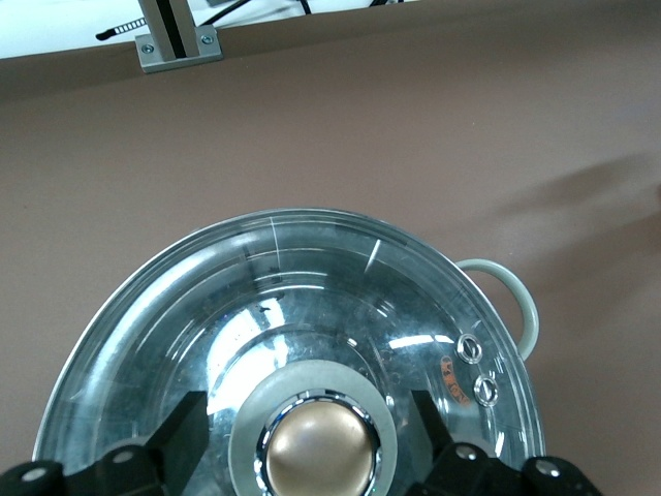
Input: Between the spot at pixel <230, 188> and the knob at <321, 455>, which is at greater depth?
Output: the spot at pixel <230, 188>
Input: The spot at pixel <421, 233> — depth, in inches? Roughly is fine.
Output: approx. 15 inches
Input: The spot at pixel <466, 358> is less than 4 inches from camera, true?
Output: no
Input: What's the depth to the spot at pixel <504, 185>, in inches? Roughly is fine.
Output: approx. 16 inches
